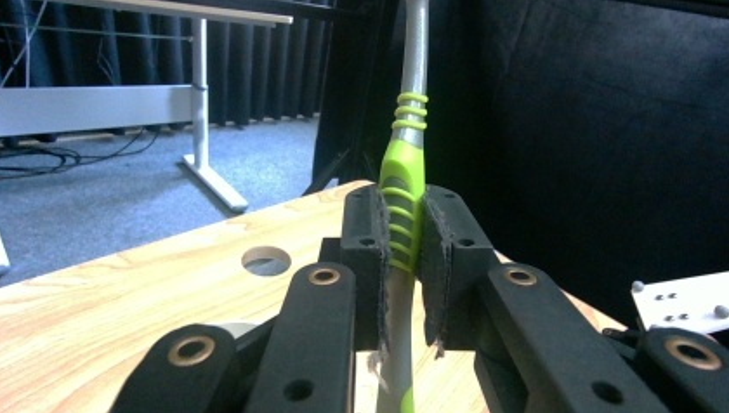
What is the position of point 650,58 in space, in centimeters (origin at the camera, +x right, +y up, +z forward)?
(74.5, 38.7, 97.5)

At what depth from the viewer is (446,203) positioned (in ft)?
0.320

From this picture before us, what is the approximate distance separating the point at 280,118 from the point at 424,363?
8.275 ft

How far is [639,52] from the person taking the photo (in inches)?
38.82

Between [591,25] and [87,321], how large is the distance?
4.199ft

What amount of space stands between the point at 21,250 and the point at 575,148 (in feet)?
5.563

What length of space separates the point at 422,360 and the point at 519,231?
1093 millimetres

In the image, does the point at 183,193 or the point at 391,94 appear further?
the point at 183,193

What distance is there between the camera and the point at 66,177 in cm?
150.5

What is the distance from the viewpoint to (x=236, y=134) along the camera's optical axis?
2.240 metres

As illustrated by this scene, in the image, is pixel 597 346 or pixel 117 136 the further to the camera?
pixel 117 136

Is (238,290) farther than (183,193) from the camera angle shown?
No

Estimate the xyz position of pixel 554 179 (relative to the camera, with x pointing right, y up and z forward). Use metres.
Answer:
(0.599, 0.085, 1.182)

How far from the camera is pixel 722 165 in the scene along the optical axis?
0.916m

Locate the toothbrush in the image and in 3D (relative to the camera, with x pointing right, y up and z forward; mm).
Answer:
[405, 202], at (11, 1, 101)

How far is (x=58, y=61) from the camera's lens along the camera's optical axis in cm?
150.9

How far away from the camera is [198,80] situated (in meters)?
1.495

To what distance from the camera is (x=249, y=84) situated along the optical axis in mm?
2260
